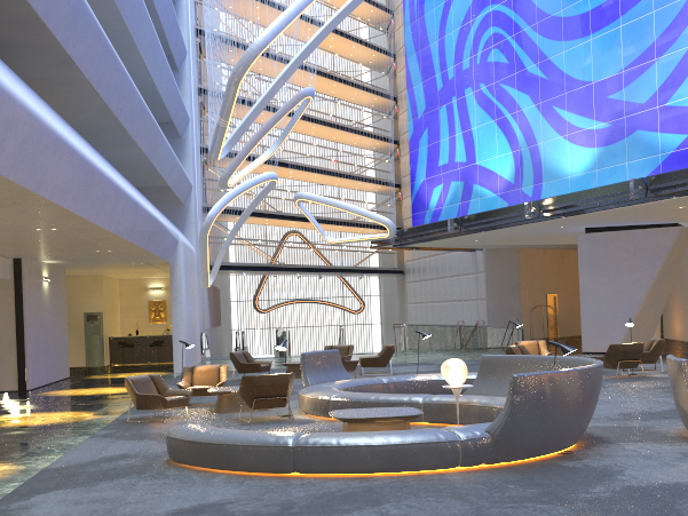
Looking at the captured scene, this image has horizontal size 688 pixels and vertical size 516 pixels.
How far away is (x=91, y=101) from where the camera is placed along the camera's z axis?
23.0 meters

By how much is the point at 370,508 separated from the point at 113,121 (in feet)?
61.2

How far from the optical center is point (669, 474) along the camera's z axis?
10023 mm

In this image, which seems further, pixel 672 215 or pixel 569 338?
pixel 569 338

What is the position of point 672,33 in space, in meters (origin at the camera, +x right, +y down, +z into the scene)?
(8.51, -5.81, 27.11)

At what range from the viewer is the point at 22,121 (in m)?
11.5

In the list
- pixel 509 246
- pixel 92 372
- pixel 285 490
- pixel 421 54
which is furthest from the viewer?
pixel 509 246

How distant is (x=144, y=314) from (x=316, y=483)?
110ft

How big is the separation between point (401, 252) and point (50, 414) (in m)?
42.9

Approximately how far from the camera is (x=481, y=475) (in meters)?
10.3

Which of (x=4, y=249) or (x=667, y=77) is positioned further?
(x=667, y=77)

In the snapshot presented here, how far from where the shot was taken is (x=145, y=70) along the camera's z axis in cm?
3051

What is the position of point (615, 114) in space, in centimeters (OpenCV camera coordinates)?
(766, -403, 2936)

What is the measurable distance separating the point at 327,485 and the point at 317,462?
505mm

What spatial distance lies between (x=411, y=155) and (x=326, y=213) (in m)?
12.2

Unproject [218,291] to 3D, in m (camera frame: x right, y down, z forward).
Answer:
(-6.79, 1.79, 54.36)

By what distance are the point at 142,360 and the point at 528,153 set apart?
16.1 m

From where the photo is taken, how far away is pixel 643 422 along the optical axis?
14236mm

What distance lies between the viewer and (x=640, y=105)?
2832 cm

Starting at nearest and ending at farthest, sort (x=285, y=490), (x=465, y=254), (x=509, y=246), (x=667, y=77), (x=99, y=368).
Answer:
(x=285, y=490) → (x=667, y=77) → (x=99, y=368) → (x=509, y=246) → (x=465, y=254)

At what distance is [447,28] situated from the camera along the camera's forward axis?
38714 mm

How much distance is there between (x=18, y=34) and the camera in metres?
17.5

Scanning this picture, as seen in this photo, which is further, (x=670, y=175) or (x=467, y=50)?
(x=467, y=50)
